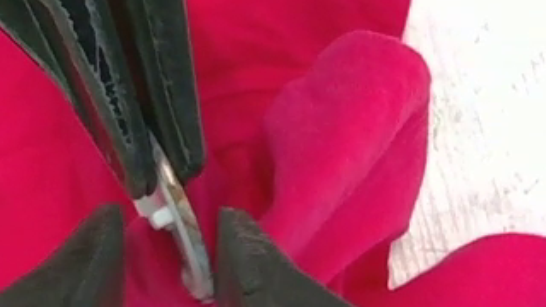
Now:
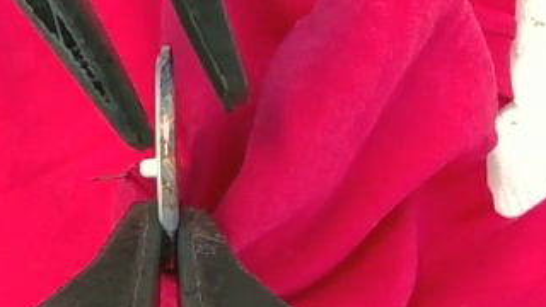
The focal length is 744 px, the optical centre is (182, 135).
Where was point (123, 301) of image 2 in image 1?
on the gripper
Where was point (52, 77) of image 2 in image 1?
out of view
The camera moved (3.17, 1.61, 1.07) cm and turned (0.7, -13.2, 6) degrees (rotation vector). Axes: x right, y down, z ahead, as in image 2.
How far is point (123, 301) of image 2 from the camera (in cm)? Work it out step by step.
Same point in image 1: it moves with the camera, so can't triangulate
Depth by eye ~ 9.5 cm
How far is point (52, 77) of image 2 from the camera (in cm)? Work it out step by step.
Same point in image 1: out of view, so can't triangulate
Depth by eye ~ 35.6 cm
